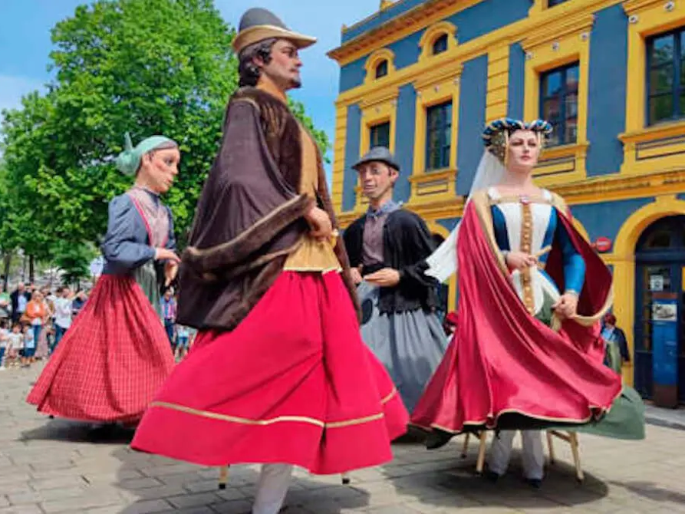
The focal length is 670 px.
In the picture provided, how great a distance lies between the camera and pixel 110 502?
345 centimetres

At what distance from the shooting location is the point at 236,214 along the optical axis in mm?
2935

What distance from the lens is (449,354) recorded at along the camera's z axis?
4209 millimetres

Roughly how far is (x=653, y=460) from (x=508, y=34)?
10.6m

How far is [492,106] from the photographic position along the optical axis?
1442 centimetres

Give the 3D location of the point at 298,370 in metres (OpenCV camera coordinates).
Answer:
(-0.19, 0.48, 2.84)

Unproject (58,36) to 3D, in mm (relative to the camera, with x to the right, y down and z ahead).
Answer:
(-9421, -7321, 22025)

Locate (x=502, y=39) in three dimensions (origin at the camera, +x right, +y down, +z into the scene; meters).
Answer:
(3.35, -4.56, 14.27)

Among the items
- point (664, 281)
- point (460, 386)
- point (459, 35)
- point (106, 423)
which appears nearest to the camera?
point (460, 386)

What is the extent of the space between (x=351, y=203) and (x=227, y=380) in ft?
51.0

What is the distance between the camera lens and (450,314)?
5.11 metres

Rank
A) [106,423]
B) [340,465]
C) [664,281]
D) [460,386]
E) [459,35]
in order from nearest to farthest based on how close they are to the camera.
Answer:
[340,465] → [460,386] → [106,423] → [664,281] → [459,35]

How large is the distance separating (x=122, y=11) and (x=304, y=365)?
22.4 metres

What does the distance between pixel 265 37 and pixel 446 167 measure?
12.8 metres

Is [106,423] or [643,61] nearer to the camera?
[106,423]

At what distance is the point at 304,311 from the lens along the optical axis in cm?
290

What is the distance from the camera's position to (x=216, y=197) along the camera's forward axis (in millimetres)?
3008

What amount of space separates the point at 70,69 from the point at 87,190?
4457 mm

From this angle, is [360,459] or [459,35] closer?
[360,459]

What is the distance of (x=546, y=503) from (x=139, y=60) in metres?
19.5

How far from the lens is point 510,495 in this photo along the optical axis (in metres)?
4.06

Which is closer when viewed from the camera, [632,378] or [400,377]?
[400,377]

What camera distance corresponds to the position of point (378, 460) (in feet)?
9.34
